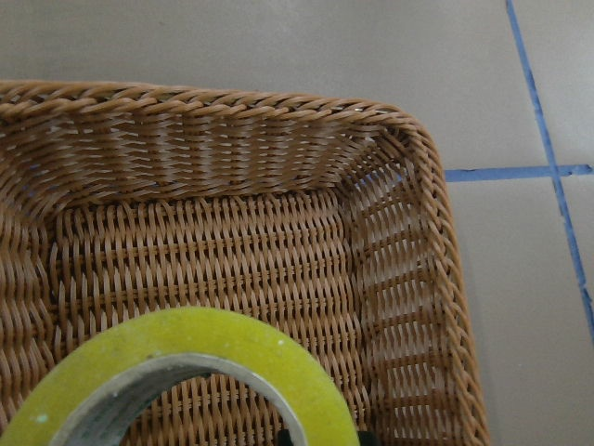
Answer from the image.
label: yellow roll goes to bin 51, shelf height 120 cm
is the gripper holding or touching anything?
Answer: it's hard to tell, since the gripper can't be clearly seen in this view.
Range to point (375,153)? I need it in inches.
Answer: approximately 10.2 inches
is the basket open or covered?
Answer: open, with no lid
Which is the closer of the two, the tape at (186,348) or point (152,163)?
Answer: the tape at (186,348)
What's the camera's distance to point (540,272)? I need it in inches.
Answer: approximately 13.8 inches
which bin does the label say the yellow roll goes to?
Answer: bin 51
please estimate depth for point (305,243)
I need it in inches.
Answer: approximately 10.5 inches
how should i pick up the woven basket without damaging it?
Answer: grip it by its thick braided rim and lift gently so the weave doesn't get bent.
